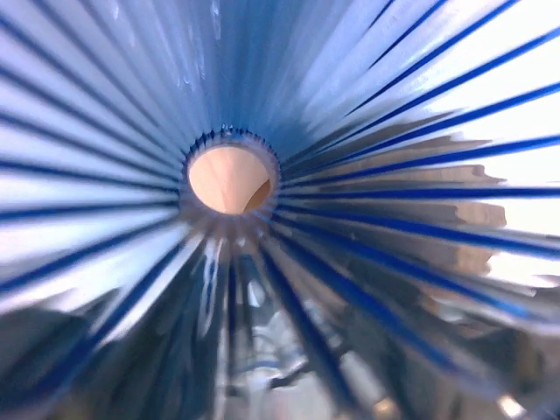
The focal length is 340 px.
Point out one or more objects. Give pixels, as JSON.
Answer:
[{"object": "dripper", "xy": [367, 201]}]

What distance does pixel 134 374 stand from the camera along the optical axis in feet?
0.100

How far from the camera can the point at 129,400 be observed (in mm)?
29

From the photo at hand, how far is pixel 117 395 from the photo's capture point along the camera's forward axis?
3.1 centimetres

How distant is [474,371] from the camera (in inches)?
1.20

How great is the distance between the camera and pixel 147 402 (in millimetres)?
29
